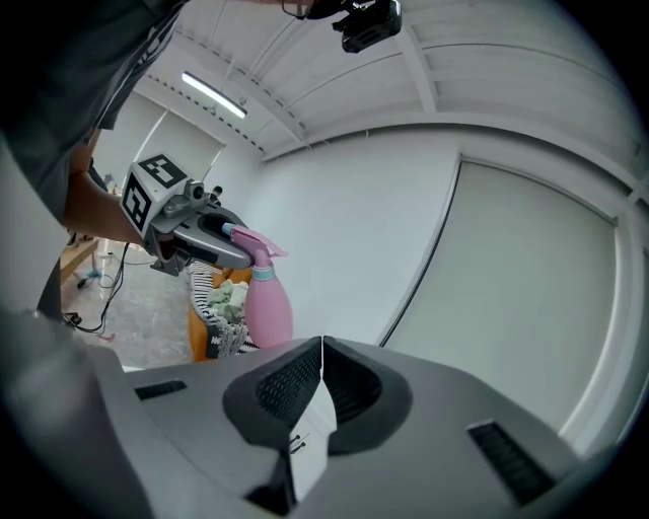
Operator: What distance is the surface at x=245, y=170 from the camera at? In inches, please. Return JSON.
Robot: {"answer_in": 110.4}
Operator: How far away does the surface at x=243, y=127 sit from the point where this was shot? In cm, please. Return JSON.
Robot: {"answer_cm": 237.9}
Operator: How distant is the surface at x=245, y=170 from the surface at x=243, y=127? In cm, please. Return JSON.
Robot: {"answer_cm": 96.8}
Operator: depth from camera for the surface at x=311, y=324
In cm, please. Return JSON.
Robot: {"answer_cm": 112.3}
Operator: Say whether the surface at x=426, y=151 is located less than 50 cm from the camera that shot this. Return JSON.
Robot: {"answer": false}
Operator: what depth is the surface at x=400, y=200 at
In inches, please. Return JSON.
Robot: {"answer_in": 38.5}
